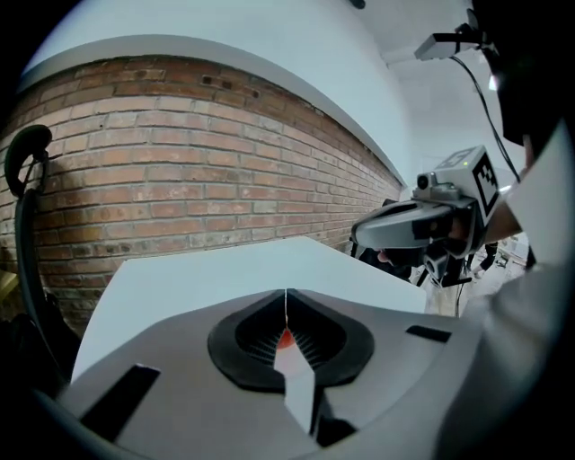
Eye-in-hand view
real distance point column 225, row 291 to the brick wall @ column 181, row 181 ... 36cm
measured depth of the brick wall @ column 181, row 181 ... 35cm
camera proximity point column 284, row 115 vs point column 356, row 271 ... point column 356, row 271
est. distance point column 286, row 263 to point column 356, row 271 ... 24cm
